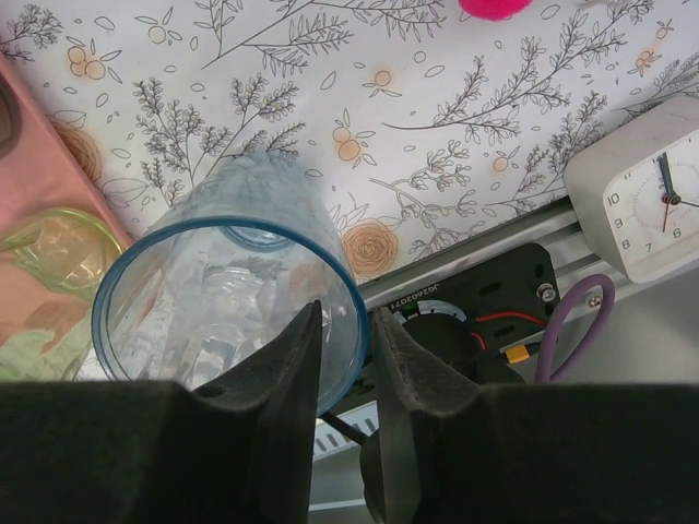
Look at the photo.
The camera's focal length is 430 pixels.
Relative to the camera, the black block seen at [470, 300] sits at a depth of 0.295m.
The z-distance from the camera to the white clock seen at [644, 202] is 0.254m.
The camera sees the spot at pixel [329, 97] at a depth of 0.234m.
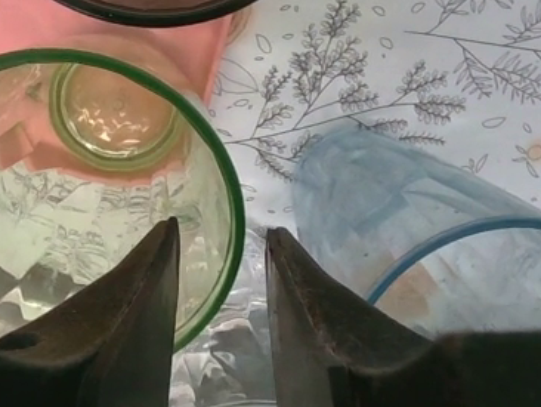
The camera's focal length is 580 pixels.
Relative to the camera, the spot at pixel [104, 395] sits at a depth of 0.063m.
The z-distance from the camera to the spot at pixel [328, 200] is 0.223m.
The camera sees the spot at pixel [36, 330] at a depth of 0.080m.
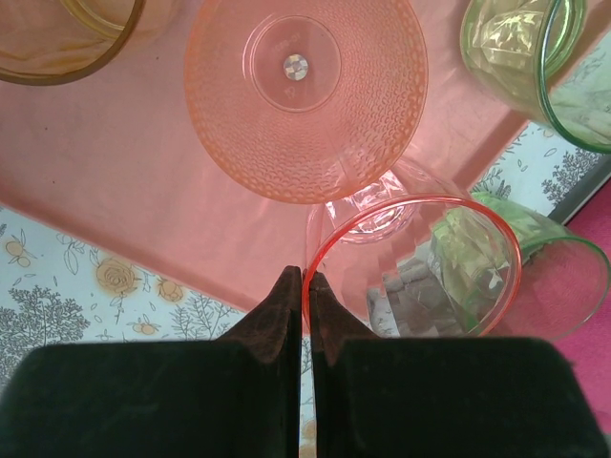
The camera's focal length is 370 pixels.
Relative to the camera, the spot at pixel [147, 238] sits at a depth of 0.250m.
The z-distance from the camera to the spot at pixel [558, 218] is 0.257m.
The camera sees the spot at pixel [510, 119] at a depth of 0.220m.
